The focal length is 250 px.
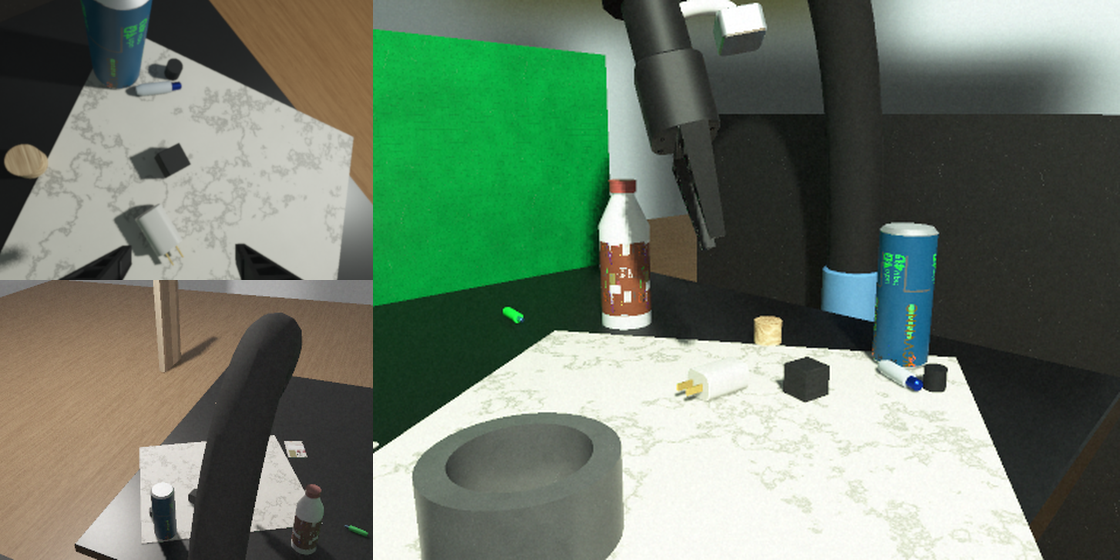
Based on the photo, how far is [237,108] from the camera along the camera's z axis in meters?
0.337

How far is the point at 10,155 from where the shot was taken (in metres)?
0.233

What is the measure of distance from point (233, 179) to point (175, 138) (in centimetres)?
9.0

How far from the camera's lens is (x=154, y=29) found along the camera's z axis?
1.103 ft

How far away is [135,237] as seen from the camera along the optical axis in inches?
10.37

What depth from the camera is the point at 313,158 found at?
35.0 cm

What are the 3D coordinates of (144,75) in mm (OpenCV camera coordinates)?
(-51, -78, 314)

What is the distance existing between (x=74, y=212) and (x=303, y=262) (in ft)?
0.928

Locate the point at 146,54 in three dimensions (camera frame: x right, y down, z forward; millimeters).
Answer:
(-49, -107, 322)

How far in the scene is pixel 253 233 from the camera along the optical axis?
0.298 metres

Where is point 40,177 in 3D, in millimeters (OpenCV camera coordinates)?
(-147, 39, 256)

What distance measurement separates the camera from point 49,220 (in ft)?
0.813

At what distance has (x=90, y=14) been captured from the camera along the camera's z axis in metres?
0.193

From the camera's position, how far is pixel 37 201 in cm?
25.0
